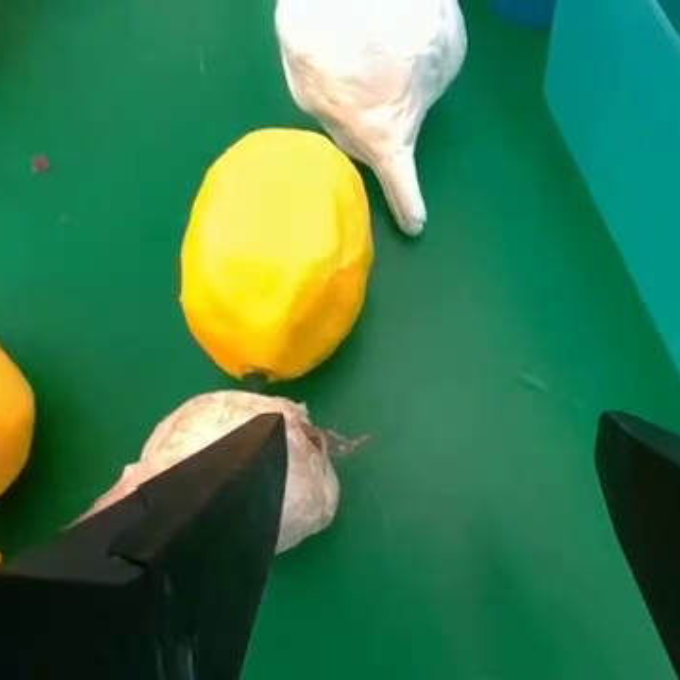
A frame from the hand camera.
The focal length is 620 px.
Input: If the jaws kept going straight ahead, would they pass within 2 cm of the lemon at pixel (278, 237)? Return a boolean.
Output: false
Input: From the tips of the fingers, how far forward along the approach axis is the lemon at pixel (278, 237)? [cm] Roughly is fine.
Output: Looks like 5 cm.
